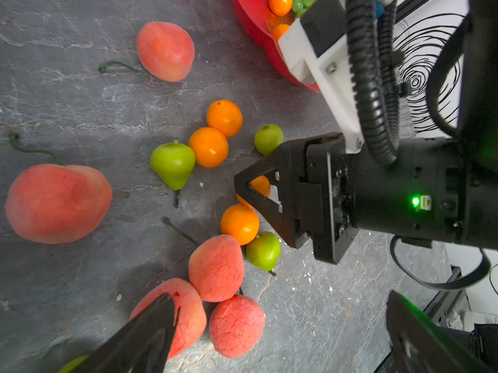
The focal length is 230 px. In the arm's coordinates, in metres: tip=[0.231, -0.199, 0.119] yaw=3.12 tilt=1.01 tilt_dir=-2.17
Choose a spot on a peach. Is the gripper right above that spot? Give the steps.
Peach: at (187, 313)
Going straight down, the gripper lands at: (201, 286)
Offset right in the image ≈ -0.007 m
Offset up in the image ≈ -0.013 m
Image right, in the arm's axes = (cos(yaw), sin(yaw)) = (cos(3.12), sin(3.12)) = (-1.000, 0.022)
Image up, in the arm's axes = (-sin(yaw), cos(yaw)) = (-0.022, -1.000)
Move = offset right * image right + offset up * image up = -0.007 * (-1.000, 0.022) + (-0.013) * (-0.022, -1.000) = (0.007, 0.013) m
Goal = tip + move = (0.231, -0.199) + (0.007, 0.013) = (0.238, -0.186) m
Distance to move = sqrt(0.007^2 + 0.013^2) = 0.015 m
Lined up (within 0.02 m)? 0.015 < 0.02, so yes
